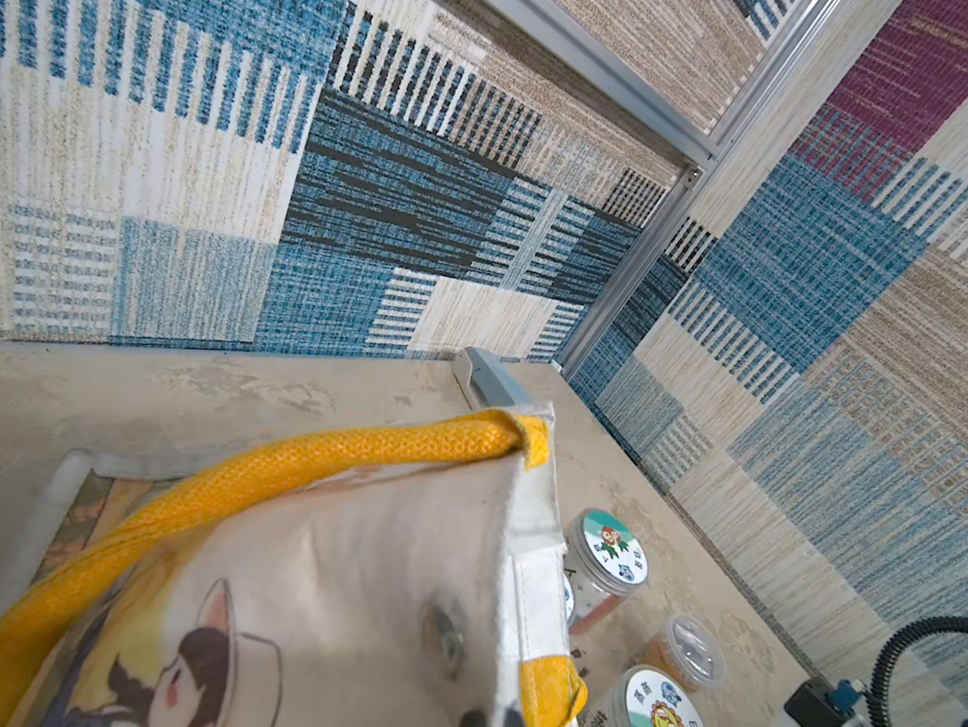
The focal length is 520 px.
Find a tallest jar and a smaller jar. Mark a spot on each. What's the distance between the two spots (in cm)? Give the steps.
Tallest jar: pixel (603, 555), depth ≈ 47.3 cm
Smaller jar: pixel (680, 649), depth ≈ 47.0 cm
Gap in the image plane ≈ 10.6 cm
Depth gap = 47.3 − 47.0 = 0.3 cm
Distance = √(gap in the image plane² + depth gap²) = √(10.6² + 0.3²) = 10.6 cm
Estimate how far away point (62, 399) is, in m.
0.398
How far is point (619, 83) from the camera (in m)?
0.556
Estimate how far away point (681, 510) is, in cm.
81.3
